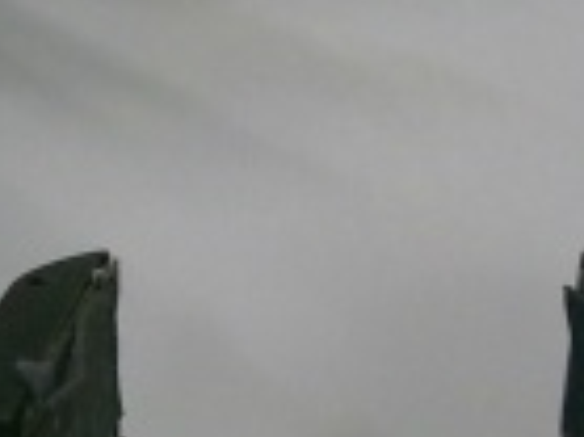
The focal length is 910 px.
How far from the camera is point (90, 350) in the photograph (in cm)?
8.7

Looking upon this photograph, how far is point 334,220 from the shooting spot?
183 mm

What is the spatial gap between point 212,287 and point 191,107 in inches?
2.27

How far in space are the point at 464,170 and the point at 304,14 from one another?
0.072 meters

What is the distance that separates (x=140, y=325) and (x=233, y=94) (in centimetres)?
7.1

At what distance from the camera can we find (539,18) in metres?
0.230

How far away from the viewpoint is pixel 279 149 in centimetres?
20.0

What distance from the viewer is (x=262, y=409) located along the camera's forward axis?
0.495 ft

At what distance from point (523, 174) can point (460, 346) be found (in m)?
0.048

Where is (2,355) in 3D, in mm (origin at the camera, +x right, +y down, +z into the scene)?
(-25, 12, 79)

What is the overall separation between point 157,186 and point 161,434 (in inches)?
2.44

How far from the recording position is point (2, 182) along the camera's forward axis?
197mm

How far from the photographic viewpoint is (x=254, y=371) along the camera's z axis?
15.7 cm

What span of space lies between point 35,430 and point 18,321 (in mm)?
16

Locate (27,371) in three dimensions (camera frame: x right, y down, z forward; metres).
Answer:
(-0.022, 0.013, 0.076)

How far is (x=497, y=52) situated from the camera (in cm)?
22.2

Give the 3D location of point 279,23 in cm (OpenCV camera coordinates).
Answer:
(-0.3, -5.0, 23.7)

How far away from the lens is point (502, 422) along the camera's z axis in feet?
0.482
